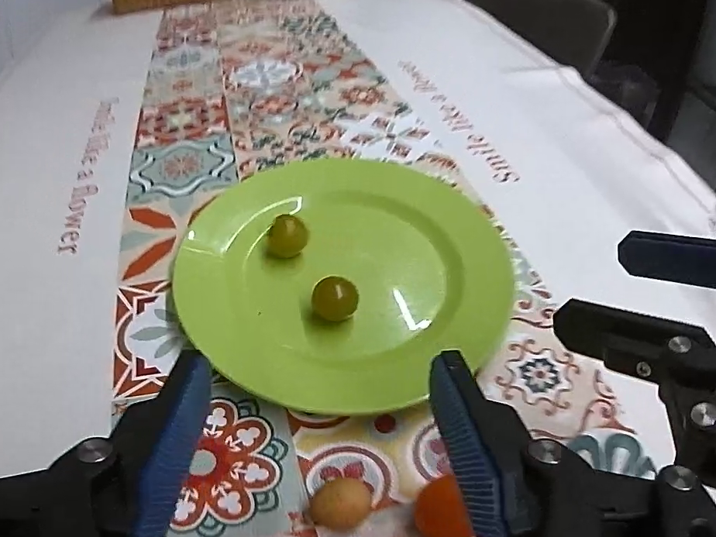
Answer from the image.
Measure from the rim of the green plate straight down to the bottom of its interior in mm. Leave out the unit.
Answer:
16
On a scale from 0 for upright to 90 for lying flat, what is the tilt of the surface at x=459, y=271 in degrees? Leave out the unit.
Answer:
61
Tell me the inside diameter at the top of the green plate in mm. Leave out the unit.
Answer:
193
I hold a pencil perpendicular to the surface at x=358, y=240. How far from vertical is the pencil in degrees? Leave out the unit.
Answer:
3
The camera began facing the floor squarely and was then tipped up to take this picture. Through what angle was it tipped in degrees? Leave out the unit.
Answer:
44
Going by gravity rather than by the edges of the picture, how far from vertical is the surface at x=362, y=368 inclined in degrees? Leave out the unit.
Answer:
66
